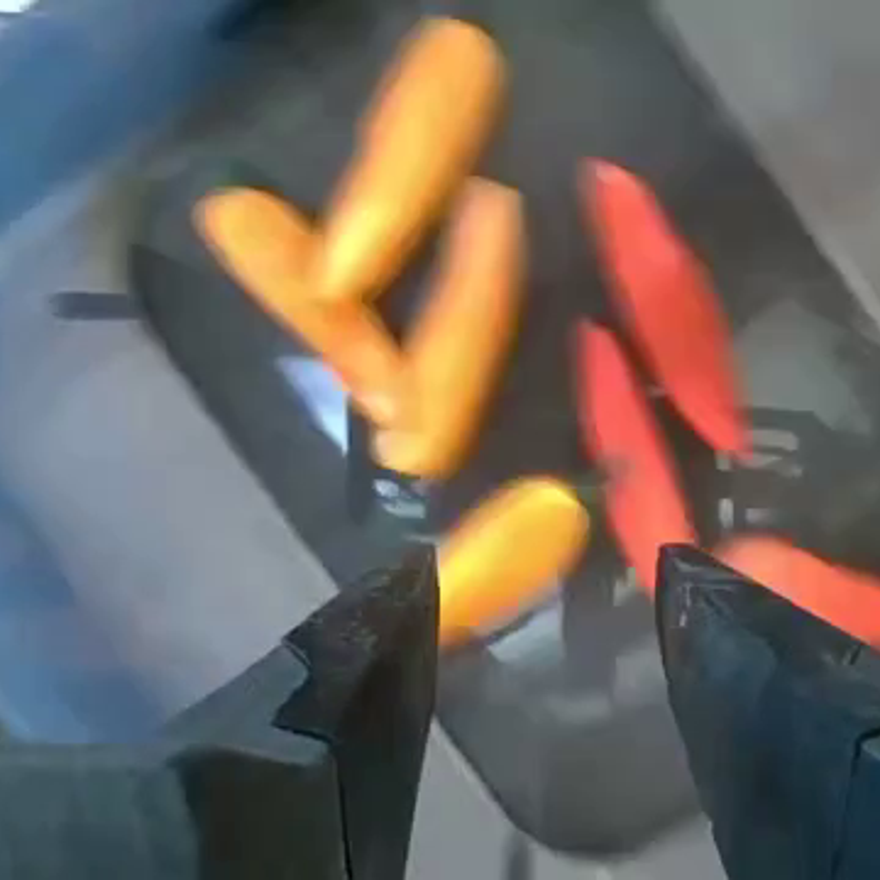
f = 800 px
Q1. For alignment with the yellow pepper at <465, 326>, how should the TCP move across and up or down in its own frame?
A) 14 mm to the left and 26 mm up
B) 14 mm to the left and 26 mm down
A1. A

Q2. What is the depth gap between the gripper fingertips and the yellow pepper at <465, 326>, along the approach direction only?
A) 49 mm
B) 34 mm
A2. A

